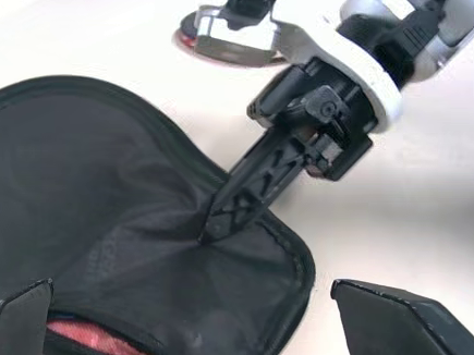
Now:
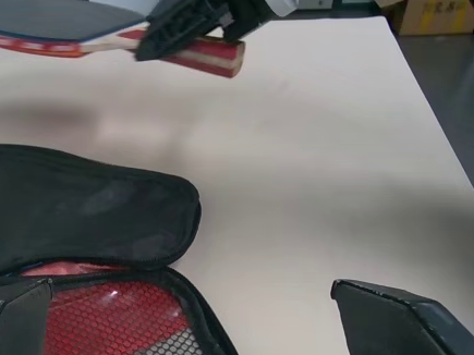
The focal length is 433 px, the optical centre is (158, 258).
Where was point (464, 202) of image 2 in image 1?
out of view
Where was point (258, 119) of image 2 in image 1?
hidden
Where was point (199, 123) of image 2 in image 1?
hidden
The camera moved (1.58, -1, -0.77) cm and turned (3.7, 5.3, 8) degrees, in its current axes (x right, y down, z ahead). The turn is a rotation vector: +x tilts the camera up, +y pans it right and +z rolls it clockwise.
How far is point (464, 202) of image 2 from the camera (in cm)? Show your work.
Same point in image 1: out of view, so can't triangulate
Depth by eye ≈ 30.6 cm
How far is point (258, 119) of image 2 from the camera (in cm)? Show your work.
Same point in image 1: hidden, so can't triangulate
Depth by eye ≈ 41.4 cm
